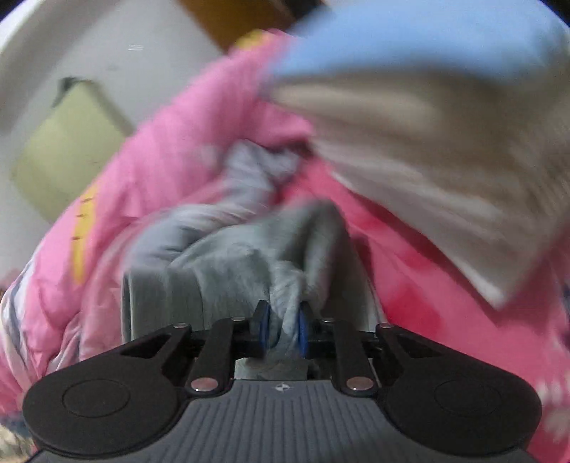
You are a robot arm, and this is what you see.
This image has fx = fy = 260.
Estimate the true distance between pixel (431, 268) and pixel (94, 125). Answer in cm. 216.0 cm
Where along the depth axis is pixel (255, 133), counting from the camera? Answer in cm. 46.5 cm
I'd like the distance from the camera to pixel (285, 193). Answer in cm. 46.5 cm
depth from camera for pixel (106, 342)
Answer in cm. 34.4 cm
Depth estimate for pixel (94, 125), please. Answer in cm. 148.1 cm
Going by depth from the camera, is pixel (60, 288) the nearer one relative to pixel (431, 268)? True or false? False
